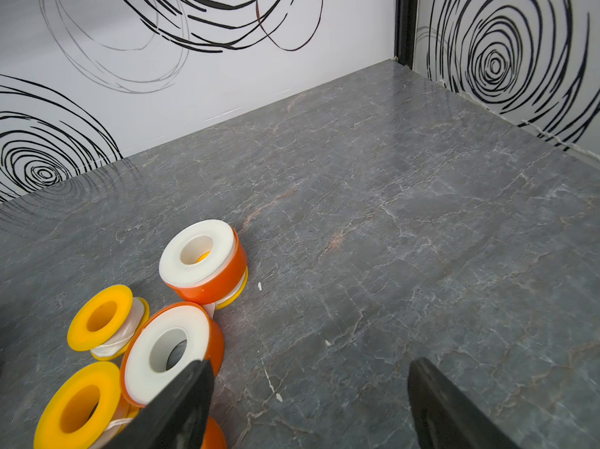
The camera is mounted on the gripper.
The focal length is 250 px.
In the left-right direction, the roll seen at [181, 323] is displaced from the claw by 106 mm left.
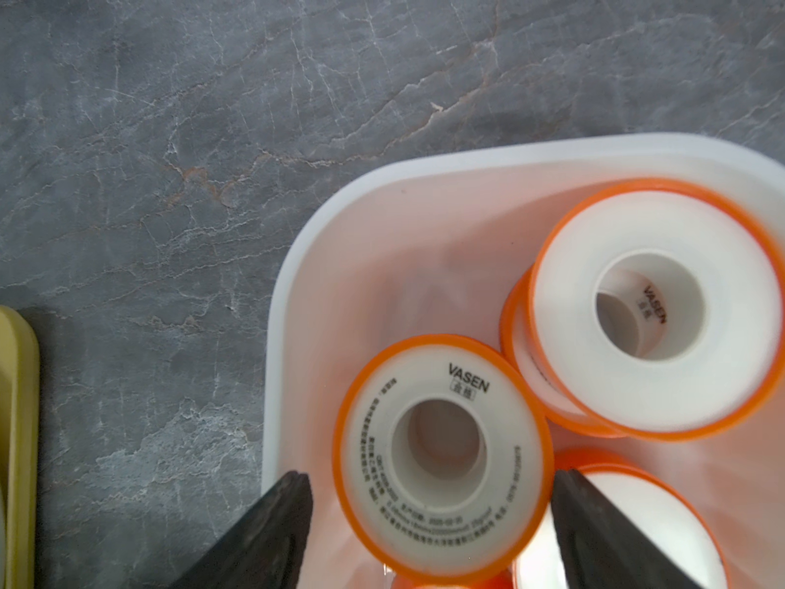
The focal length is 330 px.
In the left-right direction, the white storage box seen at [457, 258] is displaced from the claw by 12 mm right.
